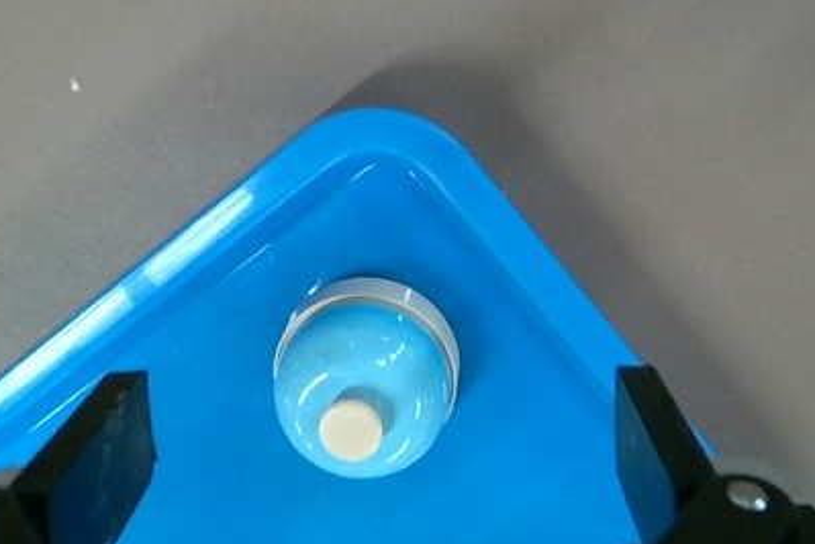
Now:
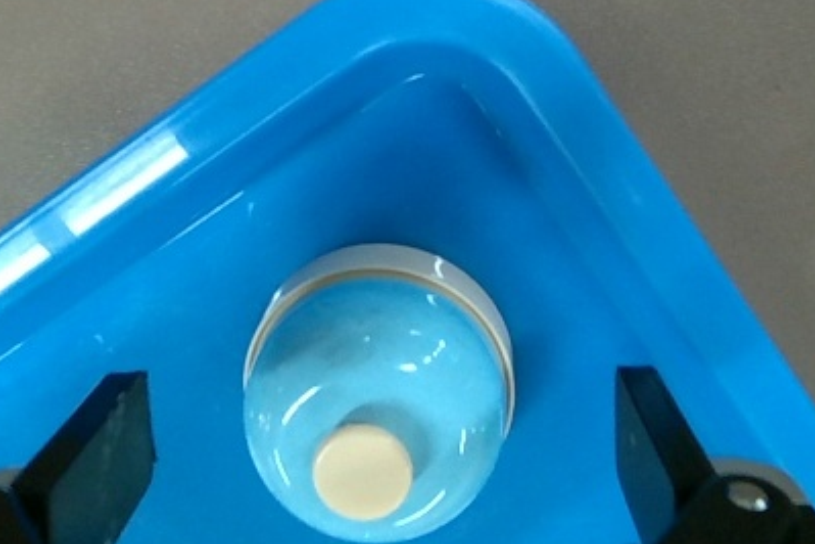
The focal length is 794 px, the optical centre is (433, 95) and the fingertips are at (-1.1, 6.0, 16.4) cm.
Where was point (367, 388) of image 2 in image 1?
[351, 377]
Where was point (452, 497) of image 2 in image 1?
[415, 444]
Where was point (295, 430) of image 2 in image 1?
[306, 406]
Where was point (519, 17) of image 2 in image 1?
[433, 135]
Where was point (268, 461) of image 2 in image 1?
[291, 427]
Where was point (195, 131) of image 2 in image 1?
[230, 213]
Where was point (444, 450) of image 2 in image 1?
[405, 415]
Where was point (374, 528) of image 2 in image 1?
[363, 467]
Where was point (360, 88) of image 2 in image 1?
[337, 178]
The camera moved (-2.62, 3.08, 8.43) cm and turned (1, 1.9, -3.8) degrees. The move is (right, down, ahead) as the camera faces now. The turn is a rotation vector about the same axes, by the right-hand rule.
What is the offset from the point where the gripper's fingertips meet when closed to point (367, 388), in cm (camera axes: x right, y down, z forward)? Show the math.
Match in image 1: (351, 377)
Lens distortion: small
With the camera's turn undone = (351, 377) rotated by (-1, -1.9, 3.8) degrees = (304, 387)
Disparity in x = 304 - 367 = -63 px
Pixels from centre = 304 - 433 = -129 px
Depth = (focal length * move right - pixels from centre * move ahead) / disparity = (794 * (-2.62) - (-129) * 8.43) / (-63) = (-2080.28 - (-1087.47)) / (-63) = -992.81 / (-63) = 15.8 cm
Right of the camera = (x - centre x) * depth / focal length = (367 - 433) * 15.8 / 794 = -1.3 cm
Down from the camera = (y - centre y) * depth / focal length = (388 - 95) * 15.8 / 794 = 5.8 cm
From the fingertips = (right, down, depth) - fingertips = (-1.3, 5.8, 15.8) - (-1.1, 6.0, 16.4) = (-0.2, -0.2, -0.6) cm
Is that point where the fingertips would close? yes
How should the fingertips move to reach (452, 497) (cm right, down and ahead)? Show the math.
Match in image 1: (415, 444)
Lens distortion: small
With the camera's turn undone = (415, 444) rotated by (-1, -1.9, 3.8) degrees = (365, 458)
Disparity in x = 365 - 452 = -87 px
Pixels from centre = 365 - 433 = -68 px
Depth = (focal length * move right - pixels from centre * move ahead) / disparity = (794 * (-2.62) - (-68) * 8.43) / (-87) = (-2080.28 - (-573.24)) / (-87) = -1507.04 / (-87) = 17.3 cm
Right of the camera = (x - centre x) * depth / focal length = (452 - 433) * 17.3 / 794 = 0.4 cm
Down from the camera = (y - centre y) * depth / focal length = (497 - 95) * 17.3 / 794 = 8.8 cm
From the fingertips = (right, down, depth) - fingertips = (0.4, 8.8, 17.3) - (-1.1, 6.0, 16.4) = (1.5, 2.8, 0.9) cm
Is that point where the fingertips would close? no
